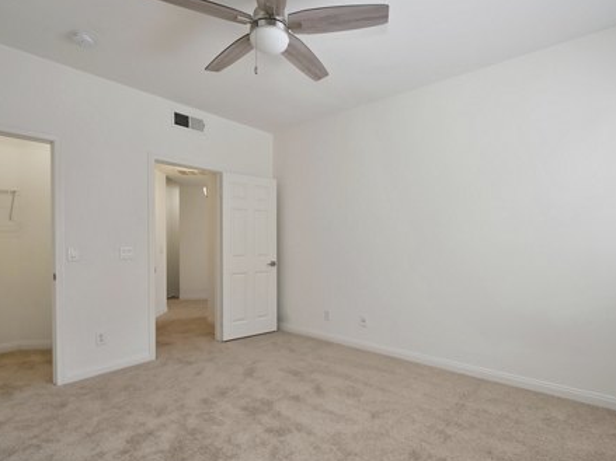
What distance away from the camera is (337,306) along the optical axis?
411cm

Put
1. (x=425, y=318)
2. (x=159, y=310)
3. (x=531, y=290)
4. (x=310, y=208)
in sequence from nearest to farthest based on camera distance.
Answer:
(x=531, y=290) → (x=425, y=318) → (x=310, y=208) → (x=159, y=310)

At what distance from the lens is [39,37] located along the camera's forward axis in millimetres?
2665

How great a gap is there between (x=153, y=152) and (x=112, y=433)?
2.61 m

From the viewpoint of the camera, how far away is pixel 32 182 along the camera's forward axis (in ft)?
13.3

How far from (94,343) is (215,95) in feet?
8.90

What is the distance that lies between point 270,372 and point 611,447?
249 centimetres

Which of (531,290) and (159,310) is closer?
(531,290)

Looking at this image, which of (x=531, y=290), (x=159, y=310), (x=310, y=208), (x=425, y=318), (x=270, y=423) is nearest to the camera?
(x=270, y=423)

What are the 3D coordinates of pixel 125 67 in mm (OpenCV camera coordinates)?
(-1609, -1436, 3105)

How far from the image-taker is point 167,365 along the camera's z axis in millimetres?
3364

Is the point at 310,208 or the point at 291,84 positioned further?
the point at 310,208

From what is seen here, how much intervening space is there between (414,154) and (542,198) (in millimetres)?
1240

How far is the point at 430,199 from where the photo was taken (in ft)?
11.1

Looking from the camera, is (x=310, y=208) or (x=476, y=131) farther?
(x=310, y=208)

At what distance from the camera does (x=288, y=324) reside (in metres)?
4.65

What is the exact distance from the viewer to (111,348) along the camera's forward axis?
10.7 ft

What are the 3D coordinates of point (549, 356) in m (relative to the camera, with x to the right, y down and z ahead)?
(1.95, 1.02, 2.63)

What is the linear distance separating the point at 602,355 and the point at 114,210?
4300 millimetres

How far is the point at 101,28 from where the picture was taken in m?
2.55

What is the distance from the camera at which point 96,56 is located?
2.92 metres

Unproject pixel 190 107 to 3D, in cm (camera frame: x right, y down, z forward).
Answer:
(-133, -140, 394)

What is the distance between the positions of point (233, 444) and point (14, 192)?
12.8ft
